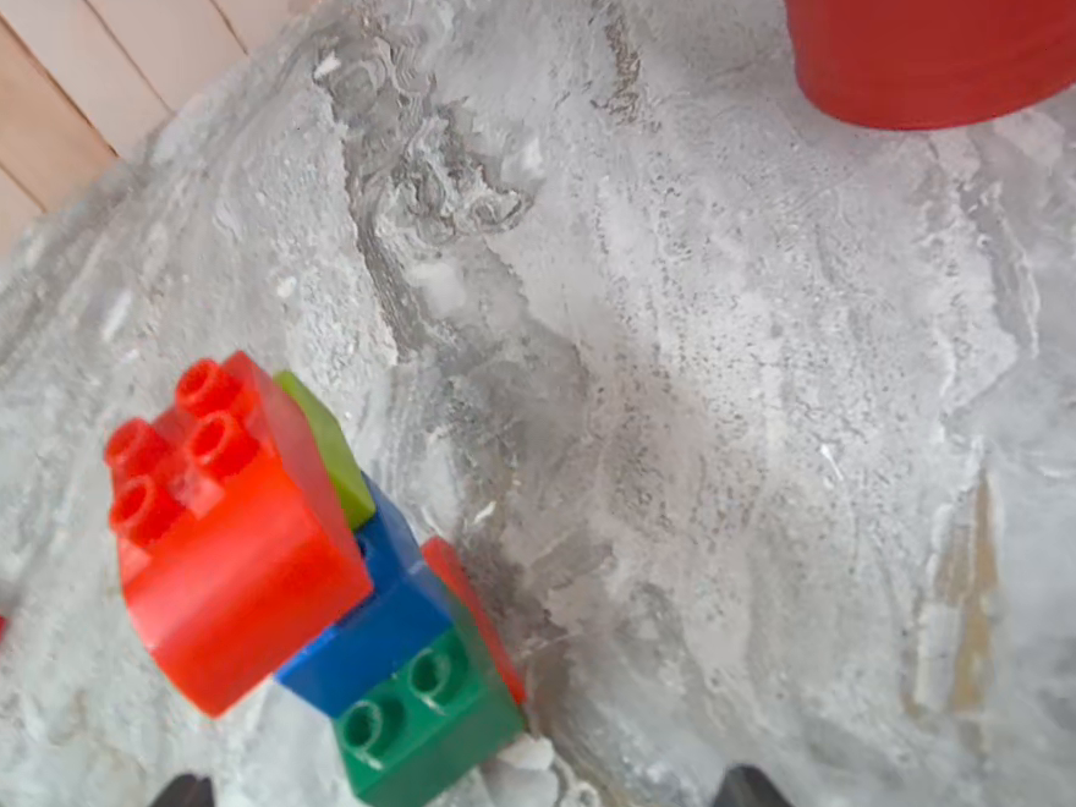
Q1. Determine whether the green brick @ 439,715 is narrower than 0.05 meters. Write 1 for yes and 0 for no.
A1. 1

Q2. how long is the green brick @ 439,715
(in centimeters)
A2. Approximately 3.4 centimeters.

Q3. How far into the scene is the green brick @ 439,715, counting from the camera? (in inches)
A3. Approximately 6.2 inches.

